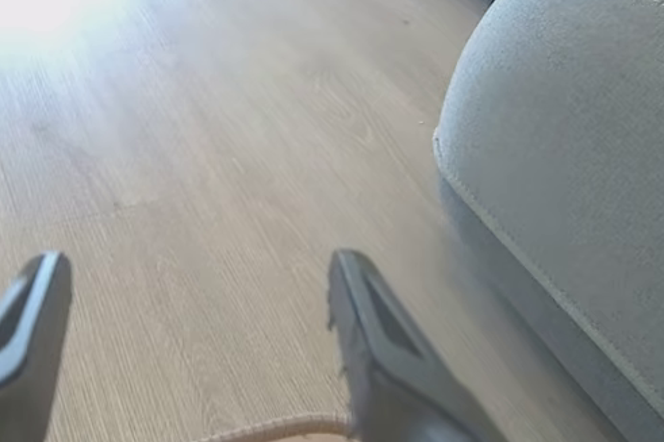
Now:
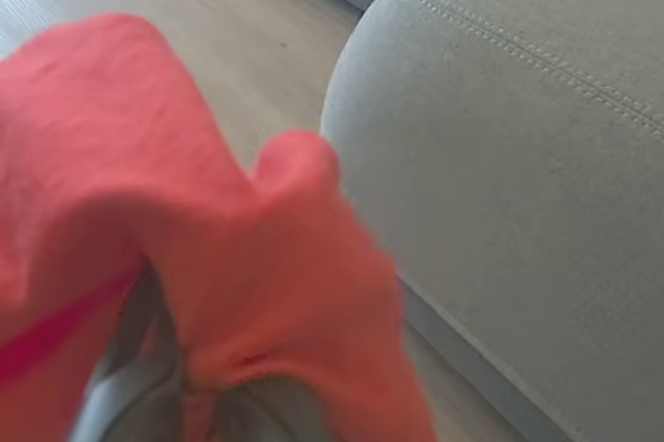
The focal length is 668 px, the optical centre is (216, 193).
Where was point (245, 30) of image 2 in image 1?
[366, 4]
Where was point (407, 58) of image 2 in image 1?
[560, 20]
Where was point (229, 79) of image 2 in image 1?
[344, 49]
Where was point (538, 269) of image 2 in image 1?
out of view
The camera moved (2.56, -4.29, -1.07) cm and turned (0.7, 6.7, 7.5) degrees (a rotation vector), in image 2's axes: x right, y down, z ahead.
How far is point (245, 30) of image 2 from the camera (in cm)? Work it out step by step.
In image 1: (366, 4)
Lens distortion: small
With the camera's turn undone = (366, 4) rotated by (-0.7, -6.7, -7.5) degrees = (261, 3)
Shift in y = 3 - 30 = -27 px
Pixels from centre = 3 - 193 = -190 px
Depth = (focal length * move down - pixels from centre * move ahead) / shift = (668 * (-4.29) - (-190) * (-1.07)) / (-27) = (-2865.72 - 203.3) / (-27) = -3069.02 / (-27) = 113.7 cm
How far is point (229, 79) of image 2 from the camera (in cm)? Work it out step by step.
In image 1: (344, 49)
Lens distortion: small
With the camera's turn undone = (344, 49) rotated by (-0.7, -6.7, -7.5) degrees = (246, 49)
Shift in y = 49 - 79 = -30 px
Pixels from centre = 49 - 193 = -144 px
Depth = (focal length * move down - pixels from centre * move ahead) / shift = (668 * (-4.29) - (-144) * (-1.07)) / (-30) = (-2865.72 - 154.08) / (-30) = -3019.8 / (-30) = 100.7 cm
